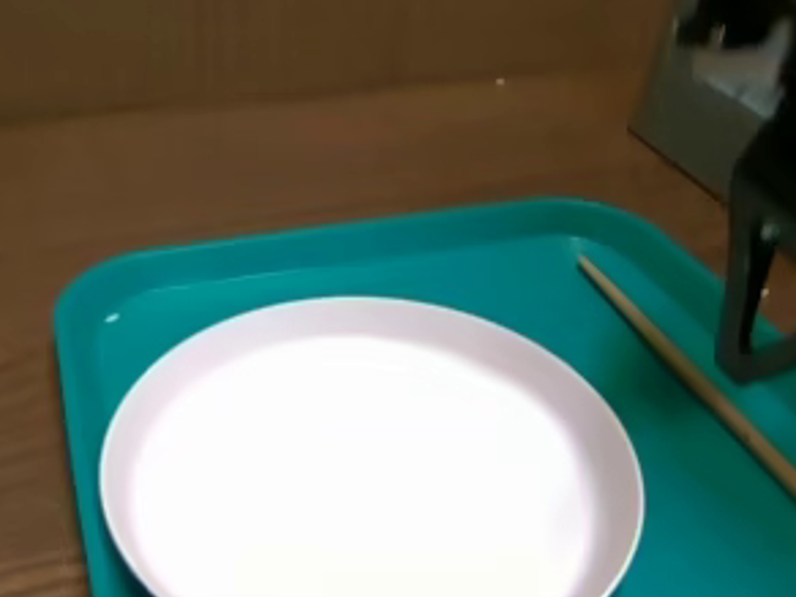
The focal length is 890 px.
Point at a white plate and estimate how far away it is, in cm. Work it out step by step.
Position in the image: (372, 486)
Opposite edges: (107, 517), (632, 459)
Size in pixels = sqrt((632 - 107)**2 + (517 - 459)**2) = 528 px
Actual size ~ 18.1 cm
Depth = focal length * actual size / size in pixels = 890 * 18.1 / 528 = 30.5 cm
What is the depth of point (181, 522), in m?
0.30
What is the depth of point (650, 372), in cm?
38.4
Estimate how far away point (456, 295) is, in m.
0.42
